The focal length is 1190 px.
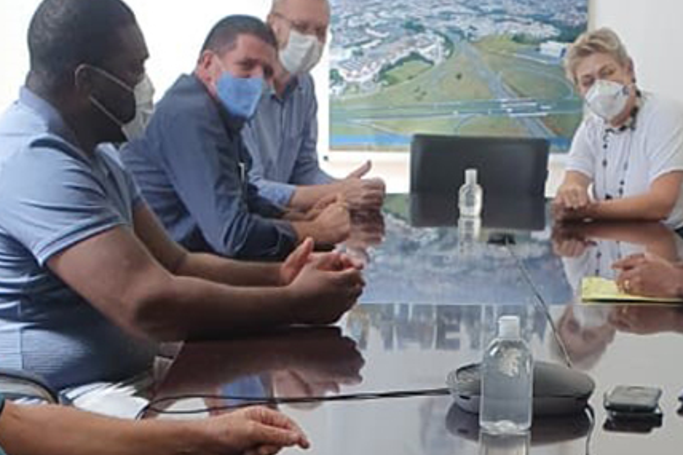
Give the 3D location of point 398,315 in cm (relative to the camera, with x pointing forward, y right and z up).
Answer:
(250, 12, -18)

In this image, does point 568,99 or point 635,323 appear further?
point 568,99

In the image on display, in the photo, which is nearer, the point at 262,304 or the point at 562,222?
the point at 262,304

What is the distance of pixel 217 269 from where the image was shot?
2.79m

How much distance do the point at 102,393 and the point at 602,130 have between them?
255cm

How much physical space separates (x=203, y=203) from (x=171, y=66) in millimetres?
2092

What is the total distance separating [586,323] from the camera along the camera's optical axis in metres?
2.45

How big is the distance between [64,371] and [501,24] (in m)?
3.26

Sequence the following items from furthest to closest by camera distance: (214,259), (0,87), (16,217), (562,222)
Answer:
1. (0,87)
2. (562,222)
3. (214,259)
4. (16,217)

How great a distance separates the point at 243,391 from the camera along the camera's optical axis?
1.96 meters

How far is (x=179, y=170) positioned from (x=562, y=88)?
8.12 ft

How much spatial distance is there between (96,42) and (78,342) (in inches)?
23.8

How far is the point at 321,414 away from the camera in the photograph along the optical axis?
1.84m

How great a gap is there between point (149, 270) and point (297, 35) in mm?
2091

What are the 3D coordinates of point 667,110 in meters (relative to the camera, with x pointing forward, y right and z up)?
(4.20, 1.15, 0.41)

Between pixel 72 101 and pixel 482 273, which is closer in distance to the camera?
pixel 72 101

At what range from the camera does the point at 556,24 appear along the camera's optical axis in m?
5.16

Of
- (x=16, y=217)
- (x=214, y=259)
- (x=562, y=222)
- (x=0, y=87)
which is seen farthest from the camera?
(x=0, y=87)

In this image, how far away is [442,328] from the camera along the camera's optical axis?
2.39 meters

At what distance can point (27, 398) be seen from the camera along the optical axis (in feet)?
7.03

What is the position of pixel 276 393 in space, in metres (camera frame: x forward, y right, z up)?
(1.96, -0.11, -0.27)

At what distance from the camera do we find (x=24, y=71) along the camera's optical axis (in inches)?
202

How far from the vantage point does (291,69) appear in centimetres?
425
